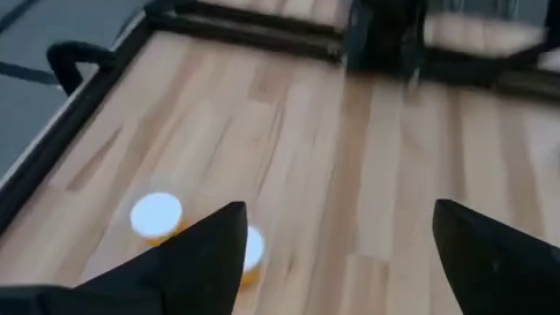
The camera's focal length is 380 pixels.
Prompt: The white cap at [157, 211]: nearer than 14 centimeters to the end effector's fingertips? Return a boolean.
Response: false

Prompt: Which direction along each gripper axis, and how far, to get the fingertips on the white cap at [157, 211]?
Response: left by 14.8 centimeters / down by 11.0 centimeters / forward by 20.1 centimeters

